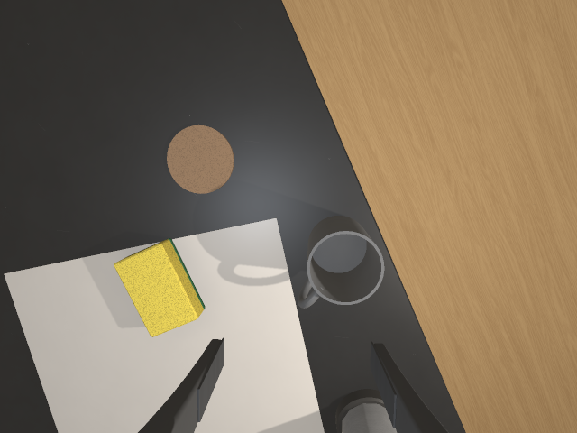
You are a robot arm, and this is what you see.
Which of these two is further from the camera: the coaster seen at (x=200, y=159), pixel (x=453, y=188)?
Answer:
Pixel (x=453, y=188).
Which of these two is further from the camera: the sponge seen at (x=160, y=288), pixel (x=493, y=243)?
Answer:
Pixel (x=493, y=243).
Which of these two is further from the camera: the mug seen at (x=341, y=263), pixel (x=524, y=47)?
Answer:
Pixel (x=524, y=47).
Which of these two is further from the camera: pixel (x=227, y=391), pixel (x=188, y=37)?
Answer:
Pixel (x=227, y=391).
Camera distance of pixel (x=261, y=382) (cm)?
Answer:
About 50.4 centimetres.
